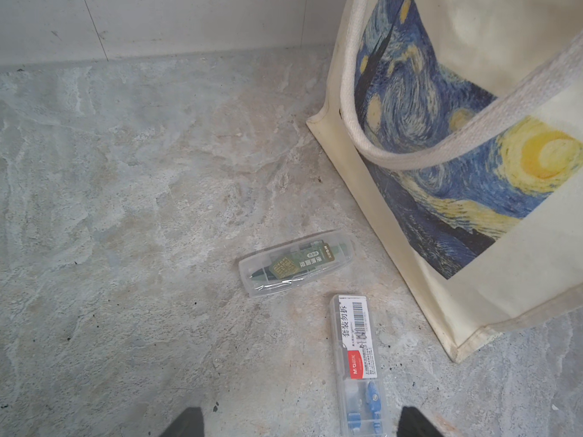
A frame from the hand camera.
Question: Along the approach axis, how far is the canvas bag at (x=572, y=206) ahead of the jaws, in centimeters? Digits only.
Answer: 10.0

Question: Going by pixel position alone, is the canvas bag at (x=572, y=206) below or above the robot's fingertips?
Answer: above

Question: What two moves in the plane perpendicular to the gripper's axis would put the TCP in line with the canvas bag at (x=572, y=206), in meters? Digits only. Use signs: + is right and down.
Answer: (0.159, -0.034)

